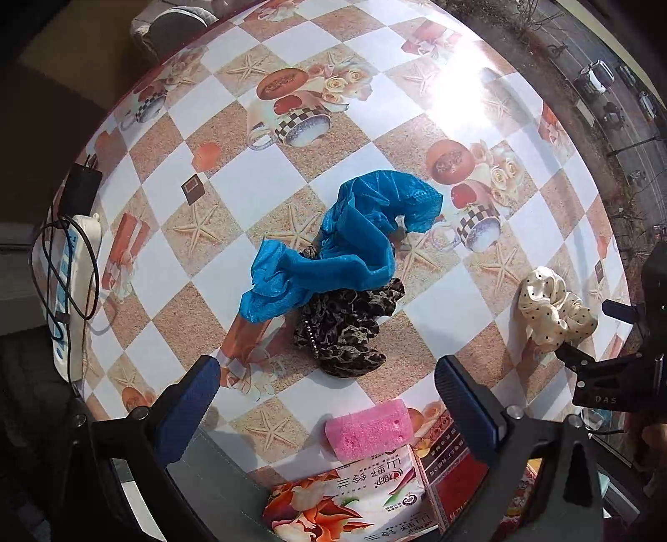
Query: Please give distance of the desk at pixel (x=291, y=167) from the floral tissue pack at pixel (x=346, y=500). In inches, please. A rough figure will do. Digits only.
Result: 11
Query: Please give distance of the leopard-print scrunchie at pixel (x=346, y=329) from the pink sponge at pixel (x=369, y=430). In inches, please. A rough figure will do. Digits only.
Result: 4
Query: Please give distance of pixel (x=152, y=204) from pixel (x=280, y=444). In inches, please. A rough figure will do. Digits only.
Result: 11
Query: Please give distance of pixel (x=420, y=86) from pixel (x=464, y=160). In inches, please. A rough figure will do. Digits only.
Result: 3
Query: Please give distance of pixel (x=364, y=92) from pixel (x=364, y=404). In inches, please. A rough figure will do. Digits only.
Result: 11
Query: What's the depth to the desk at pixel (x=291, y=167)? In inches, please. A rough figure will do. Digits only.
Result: 8
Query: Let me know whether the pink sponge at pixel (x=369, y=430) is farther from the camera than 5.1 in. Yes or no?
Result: Yes
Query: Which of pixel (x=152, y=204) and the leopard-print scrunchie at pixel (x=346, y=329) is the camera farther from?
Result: pixel (x=152, y=204)
